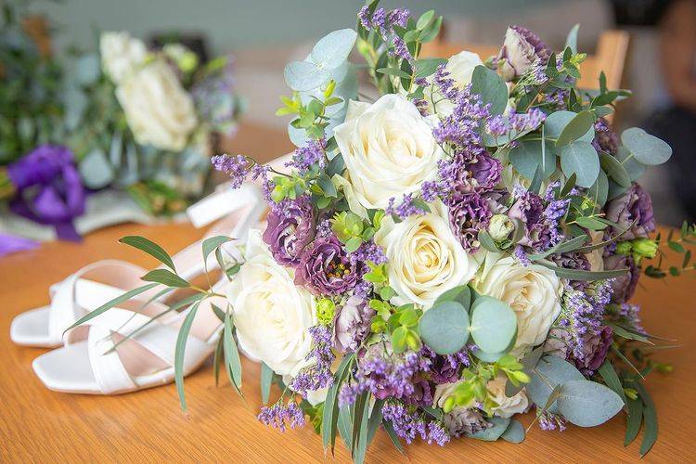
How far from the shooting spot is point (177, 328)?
681 millimetres

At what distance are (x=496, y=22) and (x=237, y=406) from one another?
3.84 meters

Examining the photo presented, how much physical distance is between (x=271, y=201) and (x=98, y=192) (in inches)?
31.7

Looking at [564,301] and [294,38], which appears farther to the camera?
[294,38]

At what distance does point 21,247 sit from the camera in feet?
3.39

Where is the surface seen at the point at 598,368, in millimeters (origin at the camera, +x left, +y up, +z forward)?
(-225, -123, 543)

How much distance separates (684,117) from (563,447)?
8.82 ft

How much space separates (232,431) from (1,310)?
0.45 metres

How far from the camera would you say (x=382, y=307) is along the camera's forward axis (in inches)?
19.2

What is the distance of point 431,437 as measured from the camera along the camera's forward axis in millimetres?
514

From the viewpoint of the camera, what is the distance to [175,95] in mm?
1116

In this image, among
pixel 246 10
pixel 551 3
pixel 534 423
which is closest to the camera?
pixel 534 423

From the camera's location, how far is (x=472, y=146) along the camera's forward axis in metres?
0.50

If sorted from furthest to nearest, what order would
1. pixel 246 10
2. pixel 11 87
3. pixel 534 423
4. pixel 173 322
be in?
1. pixel 246 10
2. pixel 11 87
3. pixel 173 322
4. pixel 534 423

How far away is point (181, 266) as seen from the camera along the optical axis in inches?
30.1

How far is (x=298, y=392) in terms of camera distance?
514mm

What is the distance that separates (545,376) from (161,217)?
0.85 m

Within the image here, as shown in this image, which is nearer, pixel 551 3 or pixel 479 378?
pixel 479 378

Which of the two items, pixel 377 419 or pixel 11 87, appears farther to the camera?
pixel 11 87

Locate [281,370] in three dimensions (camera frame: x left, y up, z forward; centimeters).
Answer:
(6, -12, 54)

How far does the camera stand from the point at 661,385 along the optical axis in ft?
2.06

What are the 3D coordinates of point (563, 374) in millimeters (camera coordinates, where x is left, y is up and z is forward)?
(-180, -119, 505)

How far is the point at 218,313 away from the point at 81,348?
8.3 inches
